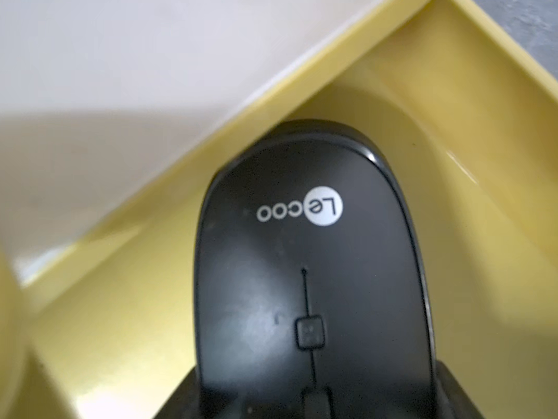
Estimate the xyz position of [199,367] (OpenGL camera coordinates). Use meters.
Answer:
(-0.016, -0.031, -0.079)

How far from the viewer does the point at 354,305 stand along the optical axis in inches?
2.96

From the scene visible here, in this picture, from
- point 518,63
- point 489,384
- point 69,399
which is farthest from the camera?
point 69,399

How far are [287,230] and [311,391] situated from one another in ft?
0.10

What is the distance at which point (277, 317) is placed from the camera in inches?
3.03

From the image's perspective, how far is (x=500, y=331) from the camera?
0.361ft

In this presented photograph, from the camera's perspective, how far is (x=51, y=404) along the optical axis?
5.08 inches

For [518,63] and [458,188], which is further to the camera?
[458,188]

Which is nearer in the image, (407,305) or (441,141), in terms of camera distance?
(407,305)

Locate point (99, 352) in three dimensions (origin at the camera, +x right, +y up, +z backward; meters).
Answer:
(-0.061, -0.046, -0.131)

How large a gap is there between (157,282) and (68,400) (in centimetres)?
4.5

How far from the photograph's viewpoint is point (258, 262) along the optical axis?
0.261ft

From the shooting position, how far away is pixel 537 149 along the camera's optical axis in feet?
0.27

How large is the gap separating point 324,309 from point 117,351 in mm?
89

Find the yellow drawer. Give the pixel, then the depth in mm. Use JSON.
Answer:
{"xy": [534, 145], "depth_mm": 83}

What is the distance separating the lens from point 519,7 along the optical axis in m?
0.14

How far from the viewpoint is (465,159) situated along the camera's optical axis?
0.385 feet

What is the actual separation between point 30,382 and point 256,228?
0.349 feet
